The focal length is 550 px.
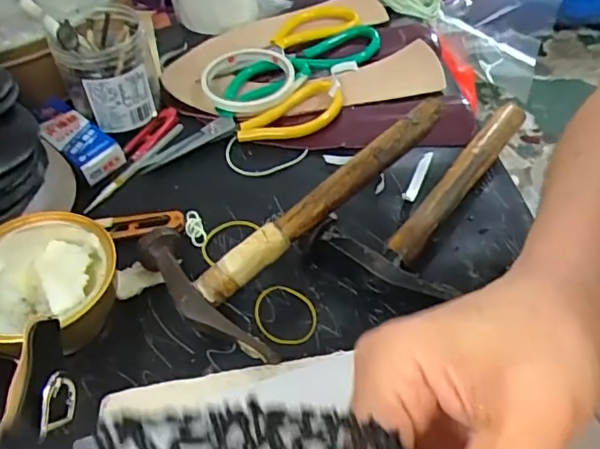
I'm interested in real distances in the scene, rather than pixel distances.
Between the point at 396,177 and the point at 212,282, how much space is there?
18.5 centimetres

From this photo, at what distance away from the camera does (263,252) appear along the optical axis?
368 millimetres

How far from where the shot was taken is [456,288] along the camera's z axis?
0.379m

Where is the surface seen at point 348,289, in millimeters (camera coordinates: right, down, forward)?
(35, 46, 390)

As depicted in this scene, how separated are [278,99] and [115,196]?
17.1cm

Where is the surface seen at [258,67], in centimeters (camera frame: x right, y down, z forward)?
(-4.1, -15.6, 54.6)

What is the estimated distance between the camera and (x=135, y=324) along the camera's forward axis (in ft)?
1.261

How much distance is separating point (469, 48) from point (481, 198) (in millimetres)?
433

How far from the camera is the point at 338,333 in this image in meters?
0.367

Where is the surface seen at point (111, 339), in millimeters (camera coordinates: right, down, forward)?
(-129, 79, 377)

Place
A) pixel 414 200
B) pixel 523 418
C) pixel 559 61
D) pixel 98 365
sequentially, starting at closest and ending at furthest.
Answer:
pixel 523 418, pixel 98 365, pixel 414 200, pixel 559 61

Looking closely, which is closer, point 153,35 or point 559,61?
point 153,35

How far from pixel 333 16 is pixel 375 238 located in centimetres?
31.9

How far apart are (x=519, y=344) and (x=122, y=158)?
0.395 meters

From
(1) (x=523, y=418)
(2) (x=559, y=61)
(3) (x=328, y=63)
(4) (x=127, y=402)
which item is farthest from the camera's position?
(2) (x=559, y=61)

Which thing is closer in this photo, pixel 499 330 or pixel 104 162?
pixel 499 330

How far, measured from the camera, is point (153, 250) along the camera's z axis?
0.389 metres

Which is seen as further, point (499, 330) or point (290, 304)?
point (290, 304)

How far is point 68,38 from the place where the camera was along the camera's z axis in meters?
0.437

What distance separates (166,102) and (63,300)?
0.250 meters

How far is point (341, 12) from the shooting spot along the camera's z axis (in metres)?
0.622

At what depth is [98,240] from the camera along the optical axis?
0.363m

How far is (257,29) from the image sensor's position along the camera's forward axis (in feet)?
2.092
